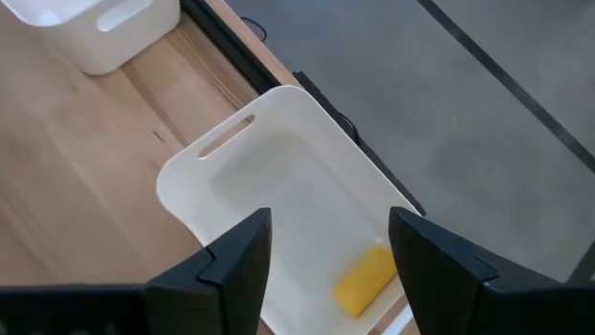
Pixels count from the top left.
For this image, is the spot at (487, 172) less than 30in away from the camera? no
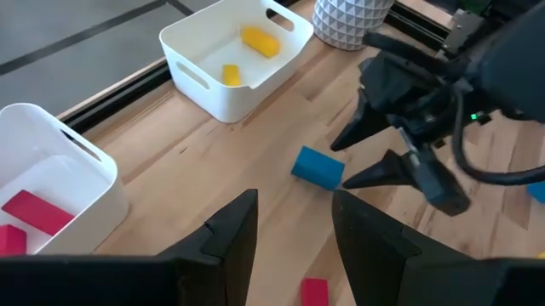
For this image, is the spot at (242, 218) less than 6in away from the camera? yes
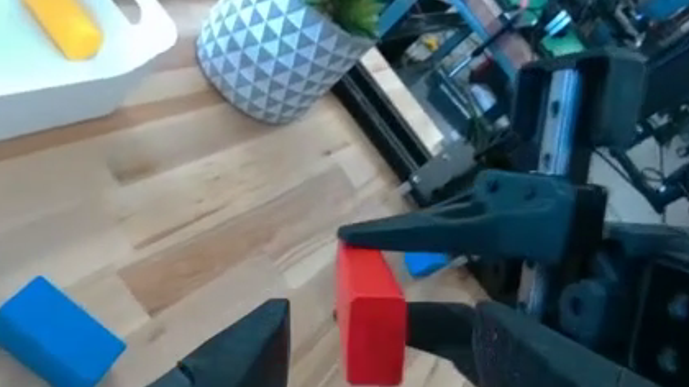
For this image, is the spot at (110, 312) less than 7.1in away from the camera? no
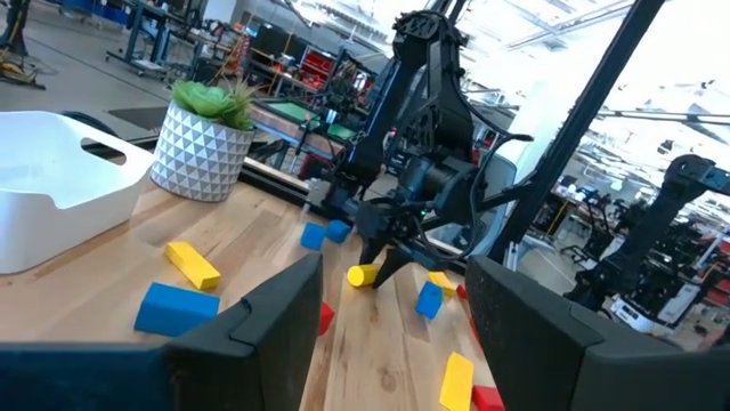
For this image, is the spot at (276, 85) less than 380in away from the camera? yes
